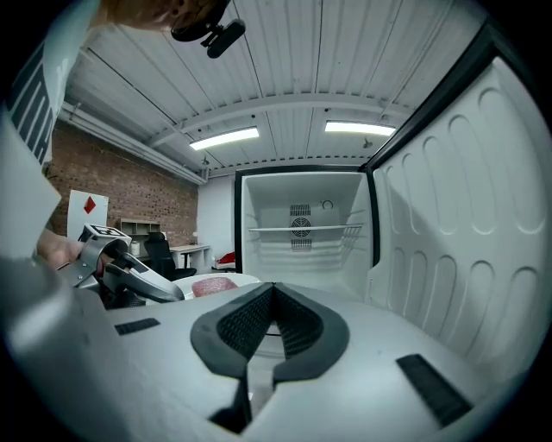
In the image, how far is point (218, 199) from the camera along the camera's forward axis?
3612 mm

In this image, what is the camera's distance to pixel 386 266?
236 mm

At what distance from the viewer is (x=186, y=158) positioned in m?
2.713

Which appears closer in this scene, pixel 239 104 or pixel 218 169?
pixel 239 104

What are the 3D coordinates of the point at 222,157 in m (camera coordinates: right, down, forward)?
(-1.366, -1.578, 3.043)

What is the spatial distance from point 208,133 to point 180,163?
1.499 meters

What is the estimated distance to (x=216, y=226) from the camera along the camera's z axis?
11.627 feet

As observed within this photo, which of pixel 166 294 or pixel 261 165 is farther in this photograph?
pixel 261 165

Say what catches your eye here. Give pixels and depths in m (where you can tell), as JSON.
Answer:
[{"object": "wire shelf", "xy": [300, 229]}, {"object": "food", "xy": [214, 286], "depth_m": 0.169}]

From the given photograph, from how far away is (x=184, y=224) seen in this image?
309.4cm

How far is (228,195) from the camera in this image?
359.8cm

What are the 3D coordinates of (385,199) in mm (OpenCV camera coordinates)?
(262, -44, 252)

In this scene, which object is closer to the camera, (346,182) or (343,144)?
(346,182)

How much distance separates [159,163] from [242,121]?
6.509 feet

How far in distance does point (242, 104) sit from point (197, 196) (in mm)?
3097

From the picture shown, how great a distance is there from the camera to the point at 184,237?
120.25 inches

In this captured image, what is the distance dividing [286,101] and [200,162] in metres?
2.719

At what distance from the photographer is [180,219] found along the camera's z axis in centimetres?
298.2
